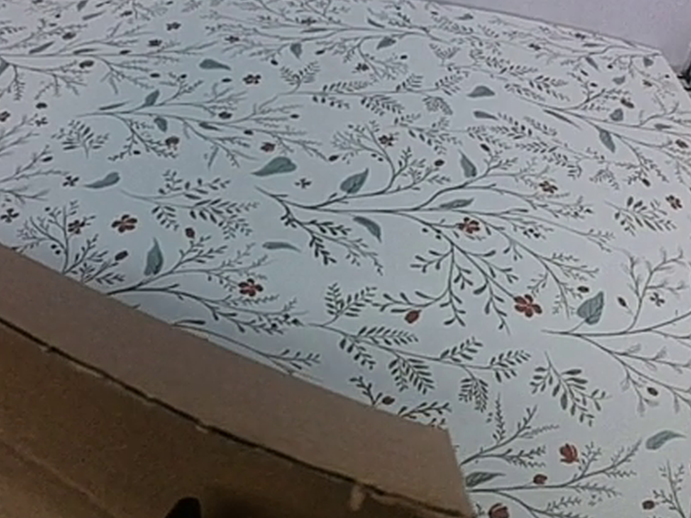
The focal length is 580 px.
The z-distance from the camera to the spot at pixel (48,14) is fifty-eight centimetres.
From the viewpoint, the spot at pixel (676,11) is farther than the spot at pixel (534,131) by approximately twelve centimetres.
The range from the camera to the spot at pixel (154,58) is fifty-two centimetres.
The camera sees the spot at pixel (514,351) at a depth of thirty-four centimetres.
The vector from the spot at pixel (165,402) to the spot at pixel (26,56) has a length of fifty-seven centimetres.
